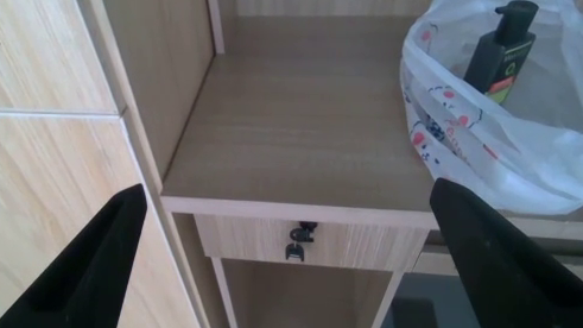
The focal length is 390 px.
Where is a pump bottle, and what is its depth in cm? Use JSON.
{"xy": [498, 56], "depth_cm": 43.2}
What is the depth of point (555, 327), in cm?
7.6
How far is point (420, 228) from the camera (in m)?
0.449
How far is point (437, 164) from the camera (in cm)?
42.9
